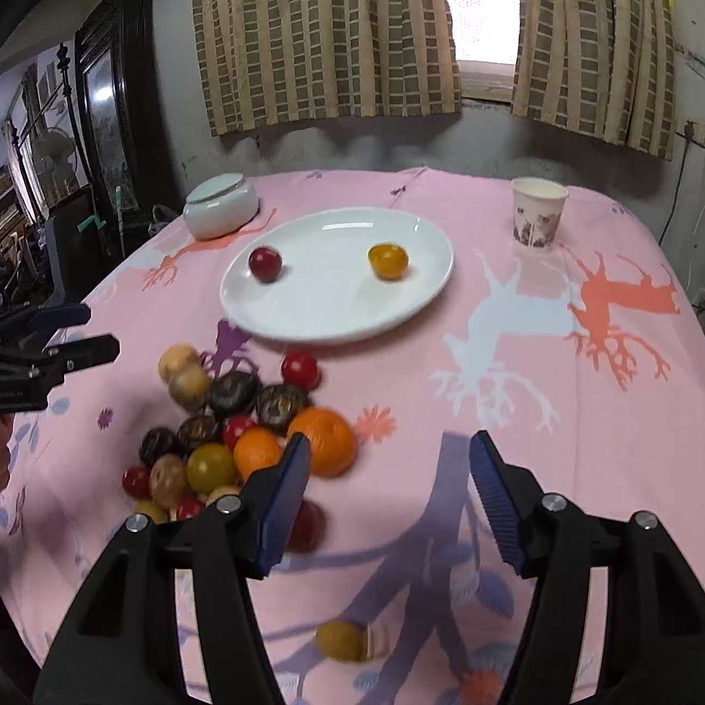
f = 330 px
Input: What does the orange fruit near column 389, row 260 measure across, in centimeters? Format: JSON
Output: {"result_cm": 4.1}
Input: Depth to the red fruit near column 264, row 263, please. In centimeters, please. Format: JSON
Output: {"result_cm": 34.7}
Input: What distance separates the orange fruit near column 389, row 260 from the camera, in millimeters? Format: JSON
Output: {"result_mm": 332}
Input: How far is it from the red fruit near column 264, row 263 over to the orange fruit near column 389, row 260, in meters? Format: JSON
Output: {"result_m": 0.141}
